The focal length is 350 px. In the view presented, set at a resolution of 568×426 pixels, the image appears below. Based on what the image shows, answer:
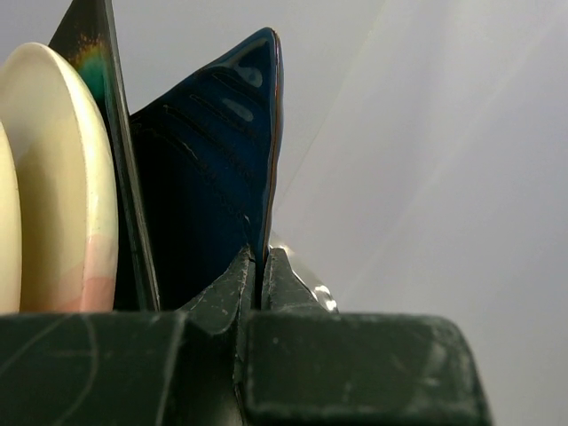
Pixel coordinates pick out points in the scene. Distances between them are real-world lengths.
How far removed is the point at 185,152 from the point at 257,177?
4.6cm

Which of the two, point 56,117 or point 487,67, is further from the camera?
point 487,67

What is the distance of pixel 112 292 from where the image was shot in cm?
12.7

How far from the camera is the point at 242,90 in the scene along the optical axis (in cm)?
15.0

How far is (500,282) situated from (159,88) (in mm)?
588

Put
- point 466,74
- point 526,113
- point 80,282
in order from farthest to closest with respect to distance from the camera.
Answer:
point 466,74 > point 526,113 > point 80,282

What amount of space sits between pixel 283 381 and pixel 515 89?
63.9cm

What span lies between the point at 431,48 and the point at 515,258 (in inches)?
14.55

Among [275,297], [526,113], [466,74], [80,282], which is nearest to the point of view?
[275,297]

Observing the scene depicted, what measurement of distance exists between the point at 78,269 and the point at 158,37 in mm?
370

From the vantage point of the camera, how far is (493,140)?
542mm

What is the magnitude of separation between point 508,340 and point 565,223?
0.203 metres

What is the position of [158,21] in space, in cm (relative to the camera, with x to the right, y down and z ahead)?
(-13.7, -22.5, 39.9)

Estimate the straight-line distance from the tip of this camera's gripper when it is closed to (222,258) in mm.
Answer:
23

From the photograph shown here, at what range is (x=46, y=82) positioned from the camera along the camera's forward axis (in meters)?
0.156

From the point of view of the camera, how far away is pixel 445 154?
58.7cm

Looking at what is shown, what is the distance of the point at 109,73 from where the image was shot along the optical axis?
14.5 centimetres

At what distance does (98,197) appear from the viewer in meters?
0.126

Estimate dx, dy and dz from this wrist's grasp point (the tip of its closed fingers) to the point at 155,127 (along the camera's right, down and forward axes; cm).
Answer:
(-5.8, -6.3, 3.1)

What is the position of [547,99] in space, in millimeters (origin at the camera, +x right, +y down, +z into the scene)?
(389, -168, 497)

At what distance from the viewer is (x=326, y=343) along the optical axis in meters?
0.033

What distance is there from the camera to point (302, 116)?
66.7 cm

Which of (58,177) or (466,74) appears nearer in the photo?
(58,177)

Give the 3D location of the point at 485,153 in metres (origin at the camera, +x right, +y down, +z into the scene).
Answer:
(0.331, -0.101, 0.551)

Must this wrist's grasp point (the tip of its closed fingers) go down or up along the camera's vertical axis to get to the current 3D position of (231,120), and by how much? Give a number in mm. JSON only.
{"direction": "up", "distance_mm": 60}

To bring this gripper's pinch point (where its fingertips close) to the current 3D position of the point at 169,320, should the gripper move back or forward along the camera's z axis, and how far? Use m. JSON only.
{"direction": "back", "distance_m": 0.113}

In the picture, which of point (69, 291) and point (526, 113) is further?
point (526, 113)
